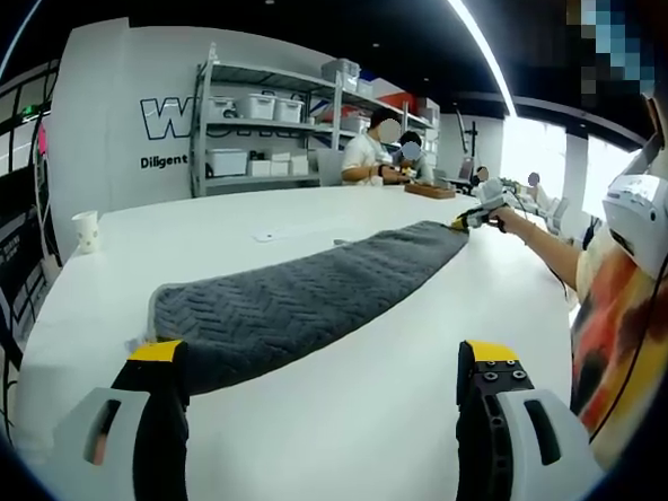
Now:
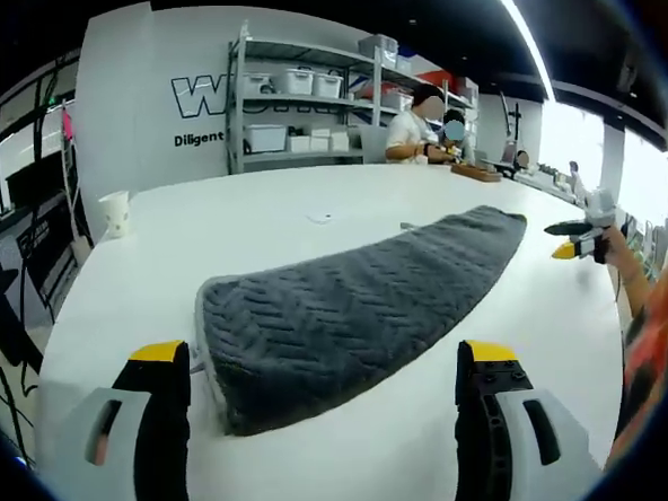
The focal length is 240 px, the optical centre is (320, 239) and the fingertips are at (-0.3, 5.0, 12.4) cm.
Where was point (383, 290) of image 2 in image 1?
[299, 294]
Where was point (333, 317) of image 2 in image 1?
[254, 313]
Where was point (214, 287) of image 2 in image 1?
[165, 291]
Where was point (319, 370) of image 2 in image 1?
[235, 349]
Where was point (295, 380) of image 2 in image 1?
[215, 356]
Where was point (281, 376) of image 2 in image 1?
[206, 352]
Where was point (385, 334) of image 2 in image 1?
[293, 326]
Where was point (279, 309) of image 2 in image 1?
[212, 307]
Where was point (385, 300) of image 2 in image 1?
[299, 301]
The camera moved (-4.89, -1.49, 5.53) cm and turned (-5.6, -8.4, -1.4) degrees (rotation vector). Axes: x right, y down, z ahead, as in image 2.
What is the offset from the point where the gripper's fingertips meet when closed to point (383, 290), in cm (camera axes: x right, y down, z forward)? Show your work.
Same point in image 1: (299, 294)
Lens distortion: small
Without the rotation = (299, 294) rotated by (5.6, 8.4, 1.4) degrees = (333, 270)
Parallax in x = 333 - 383 = -50 px
Pixels from centre = 333 - 320 = 13 px
Depth = (focal length * move right - pixels from centre * move ahead) / parallax = (240 * (-4.89) - 13 * 5.53) / (-50) = (-1173.6 - 71.89) / (-50) = -1245.49 / (-50) = 24.9 cm
Right of the camera ≈ 6.8 cm
Down from the camera ≈ 5.5 cm
Offset = (right, down, depth) - fingertips = (6.8, 5.5, 24.9) - (-0.3, 5.0, 12.4) = (7.1, 0.5, 12.5) cm
Would the fingertips close on that exact spot? no
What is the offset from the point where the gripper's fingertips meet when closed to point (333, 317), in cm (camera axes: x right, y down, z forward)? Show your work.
Same point in image 1: (254, 313)
Lens distortion: too large to triangulate
Estimated depth ≈ 20.8 cm
Right of the camera ≈ 1.2 cm
Down from the camera ≈ 7.0 cm
Offset = (right, down, depth) - fingertips = (1.2, 7.0, 20.8) - (-0.3, 5.0, 12.4) = (1.5, 2.0, 8.4) cm
Would the fingertips close on that exact spot? no
